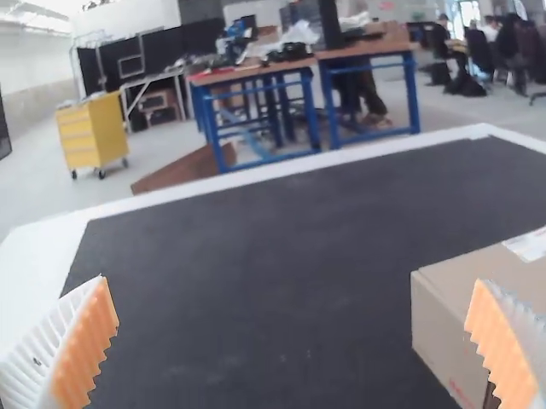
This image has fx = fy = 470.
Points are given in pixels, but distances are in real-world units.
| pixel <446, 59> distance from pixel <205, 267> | 704 cm. |
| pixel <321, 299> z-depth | 54 cm. |
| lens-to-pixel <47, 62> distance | 712 cm. |
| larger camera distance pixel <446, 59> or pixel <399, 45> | Pixel <446, 59>. |
